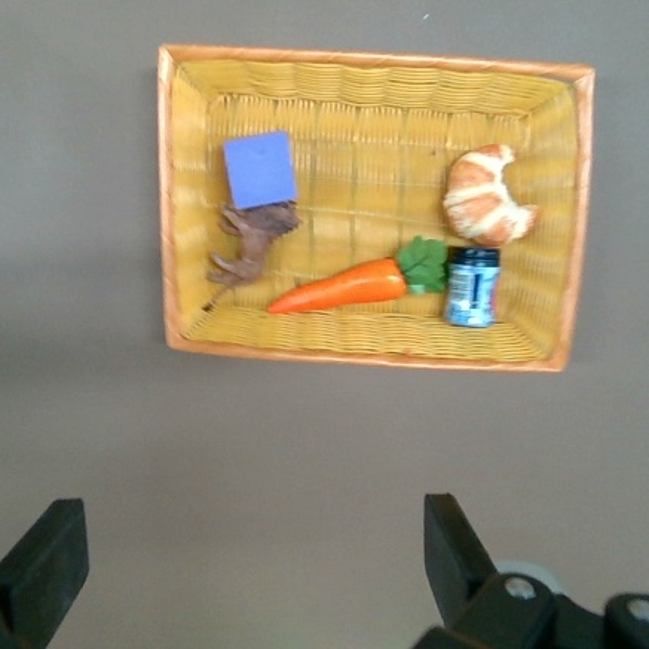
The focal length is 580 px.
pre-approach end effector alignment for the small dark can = right 19 centimetres / up 2 centimetres
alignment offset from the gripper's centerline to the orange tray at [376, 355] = right 9 centimetres / down 5 centimetres
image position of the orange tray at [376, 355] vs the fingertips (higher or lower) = higher
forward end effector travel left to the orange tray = 39 centimetres
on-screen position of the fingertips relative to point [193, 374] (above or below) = below
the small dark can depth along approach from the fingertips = 40 centimetres
